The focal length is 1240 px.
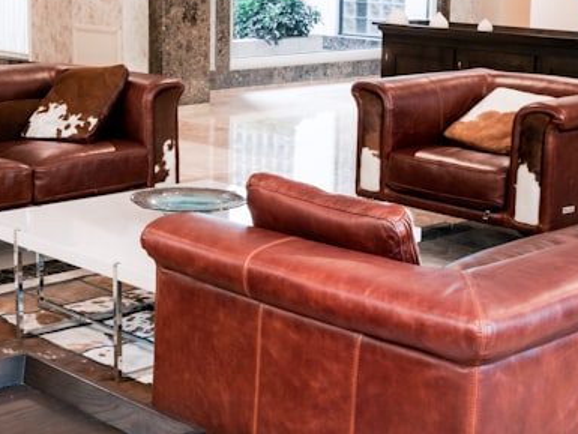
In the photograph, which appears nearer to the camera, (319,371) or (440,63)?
(319,371)

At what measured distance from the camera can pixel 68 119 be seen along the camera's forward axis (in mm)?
5872

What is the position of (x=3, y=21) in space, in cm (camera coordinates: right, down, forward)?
(-285, -196, 1223)

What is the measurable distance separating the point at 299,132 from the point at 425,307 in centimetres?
698

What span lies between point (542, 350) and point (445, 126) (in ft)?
12.4

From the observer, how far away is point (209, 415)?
2983mm

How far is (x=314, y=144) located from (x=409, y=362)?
21.0ft

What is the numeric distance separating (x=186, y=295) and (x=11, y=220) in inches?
67.5

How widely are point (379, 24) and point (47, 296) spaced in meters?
5.55

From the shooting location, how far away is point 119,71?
5.95 meters

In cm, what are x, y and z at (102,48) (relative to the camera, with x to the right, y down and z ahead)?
(-158, -143, 1047)

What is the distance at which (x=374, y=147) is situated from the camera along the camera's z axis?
603 cm

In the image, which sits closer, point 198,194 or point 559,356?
point 559,356

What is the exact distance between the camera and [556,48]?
868cm

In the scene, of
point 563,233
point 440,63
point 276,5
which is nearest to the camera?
point 563,233

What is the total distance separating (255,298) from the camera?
9.12ft

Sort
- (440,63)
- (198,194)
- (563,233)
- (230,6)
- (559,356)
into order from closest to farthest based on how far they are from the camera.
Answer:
(559,356) → (563,233) → (198,194) → (440,63) → (230,6)

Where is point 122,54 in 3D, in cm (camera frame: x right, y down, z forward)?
(-139, -136, 1030)

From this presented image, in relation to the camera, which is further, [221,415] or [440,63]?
[440,63]

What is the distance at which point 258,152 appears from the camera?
8.37 metres

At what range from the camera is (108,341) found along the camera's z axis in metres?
4.36

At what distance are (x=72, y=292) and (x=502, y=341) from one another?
113 inches

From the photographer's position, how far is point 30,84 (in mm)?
6103
